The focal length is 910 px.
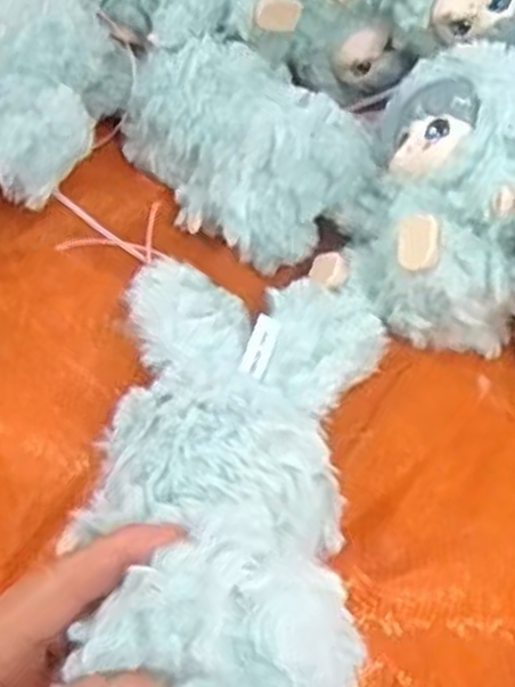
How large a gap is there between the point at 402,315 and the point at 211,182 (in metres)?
0.12

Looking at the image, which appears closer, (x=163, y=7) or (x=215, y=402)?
(x=215, y=402)

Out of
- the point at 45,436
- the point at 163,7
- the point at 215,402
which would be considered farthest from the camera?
the point at 163,7

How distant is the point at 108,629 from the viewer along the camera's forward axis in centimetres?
27.8

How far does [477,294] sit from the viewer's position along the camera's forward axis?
0.42 meters

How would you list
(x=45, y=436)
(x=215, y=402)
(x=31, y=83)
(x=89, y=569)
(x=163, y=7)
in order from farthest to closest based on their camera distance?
1. (x=163, y=7)
2. (x=31, y=83)
3. (x=45, y=436)
4. (x=215, y=402)
5. (x=89, y=569)

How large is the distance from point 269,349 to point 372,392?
0.221 ft

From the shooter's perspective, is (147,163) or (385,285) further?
(147,163)

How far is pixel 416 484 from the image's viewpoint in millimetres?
412

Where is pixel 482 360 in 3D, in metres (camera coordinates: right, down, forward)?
(0.111, 0.008, 0.462)

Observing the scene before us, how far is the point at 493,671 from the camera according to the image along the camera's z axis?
1.208 feet

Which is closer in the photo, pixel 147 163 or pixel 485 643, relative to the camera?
pixel 485 643

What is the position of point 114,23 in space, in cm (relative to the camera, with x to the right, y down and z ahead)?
(-8.5, -19.1, 52.2)

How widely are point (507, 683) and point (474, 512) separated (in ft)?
0.23

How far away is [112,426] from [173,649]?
0.358 ft

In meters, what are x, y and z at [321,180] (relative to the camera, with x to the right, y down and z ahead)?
(0.032, -0.082, 0.452)

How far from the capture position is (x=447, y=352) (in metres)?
0.46

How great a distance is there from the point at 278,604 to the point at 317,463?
0.273 feet

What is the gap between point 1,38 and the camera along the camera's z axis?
47.2 cm

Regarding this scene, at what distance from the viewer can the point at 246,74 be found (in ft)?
1.58

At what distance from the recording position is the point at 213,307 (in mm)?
419

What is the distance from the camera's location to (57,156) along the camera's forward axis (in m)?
0.42

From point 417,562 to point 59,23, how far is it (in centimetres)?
33.0
